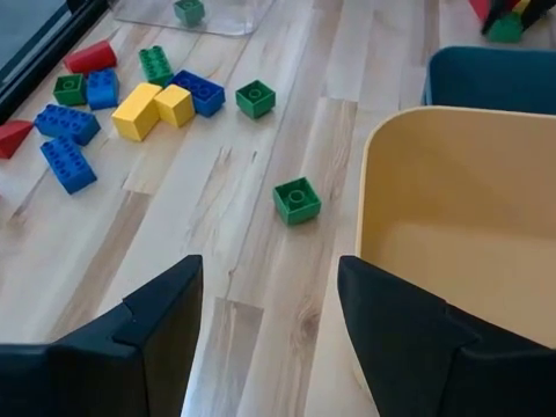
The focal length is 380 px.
**Estimate the camera's range to the blue block @ (206,92).**
Somewhere near 41.9 cm.

**The green block @ (294,196): how wide?**
Around 3.6 cm, I'd say.

**How far from the camera would you say the green block @ (294,196) is?**
That's 33.1 cm.

